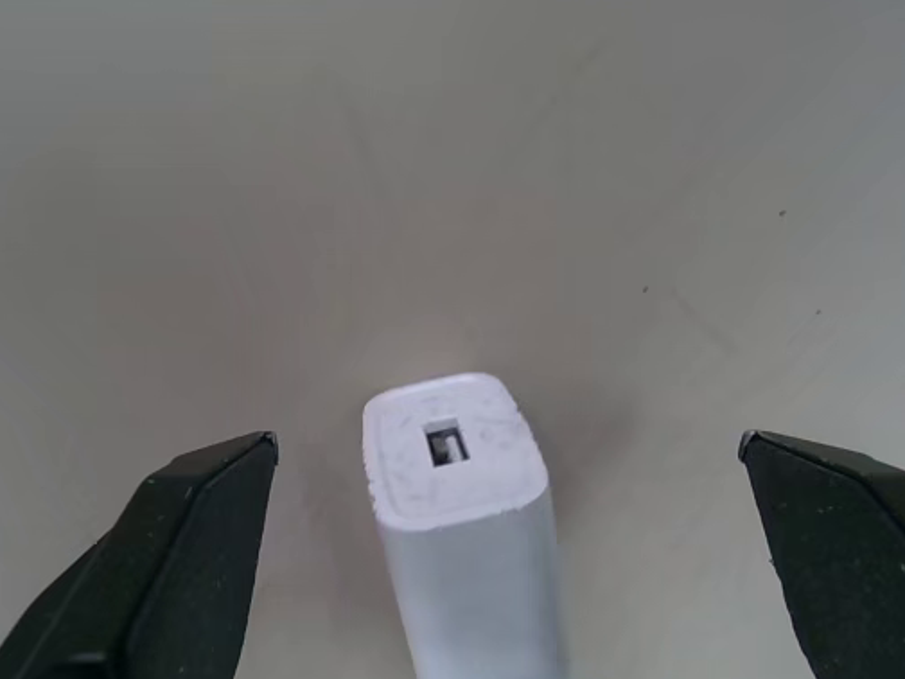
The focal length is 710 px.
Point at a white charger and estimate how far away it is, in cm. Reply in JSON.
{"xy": [455, 467], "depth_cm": 9.6}
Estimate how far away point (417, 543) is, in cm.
9.0
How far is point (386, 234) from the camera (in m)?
0.105
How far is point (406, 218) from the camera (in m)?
0.105
